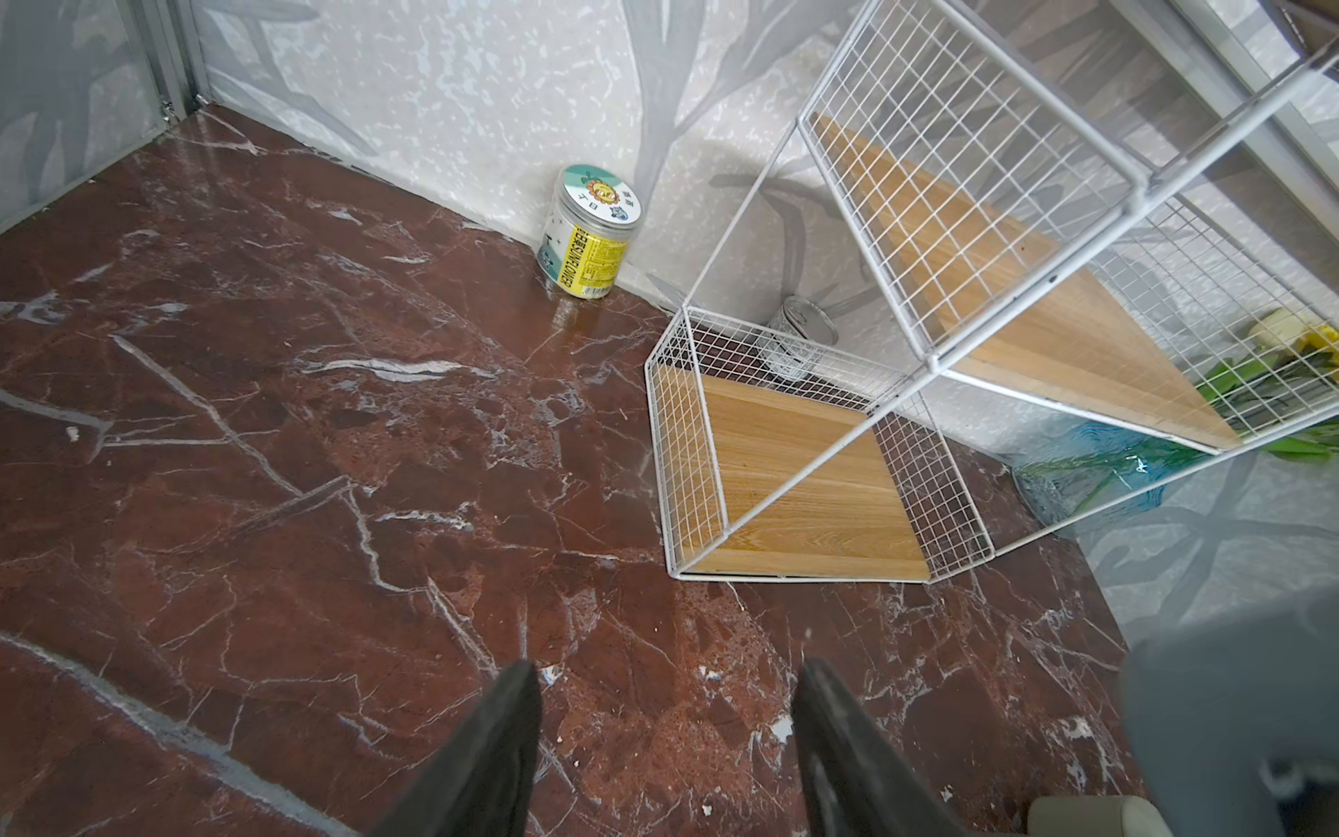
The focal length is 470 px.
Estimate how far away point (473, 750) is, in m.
0.070
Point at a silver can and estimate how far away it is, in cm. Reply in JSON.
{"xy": [802, 321], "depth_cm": 53.0}
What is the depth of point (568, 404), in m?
0.400
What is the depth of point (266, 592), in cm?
24.8
